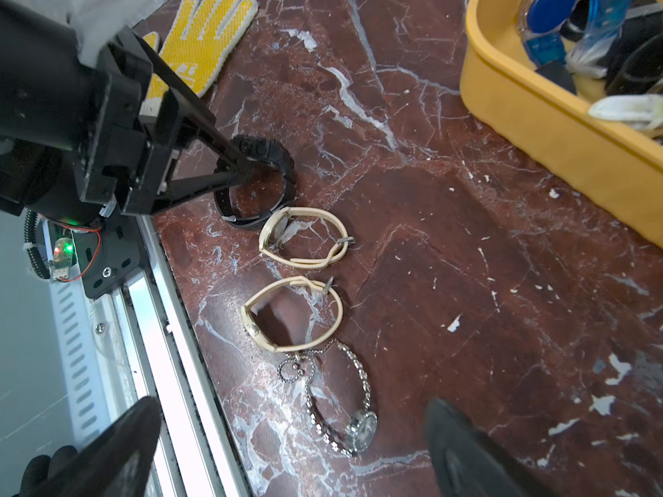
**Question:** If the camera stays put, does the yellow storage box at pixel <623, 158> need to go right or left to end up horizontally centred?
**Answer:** Left.

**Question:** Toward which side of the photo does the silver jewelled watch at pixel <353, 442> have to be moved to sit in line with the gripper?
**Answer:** Left.

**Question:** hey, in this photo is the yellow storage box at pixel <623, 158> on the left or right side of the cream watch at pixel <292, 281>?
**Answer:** Right.

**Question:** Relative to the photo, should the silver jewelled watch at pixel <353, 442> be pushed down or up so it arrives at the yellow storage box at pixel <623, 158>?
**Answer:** Up.

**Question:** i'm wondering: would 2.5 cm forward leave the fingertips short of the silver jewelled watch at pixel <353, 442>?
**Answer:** Yes.

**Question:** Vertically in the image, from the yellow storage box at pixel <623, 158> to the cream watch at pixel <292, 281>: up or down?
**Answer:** Down.

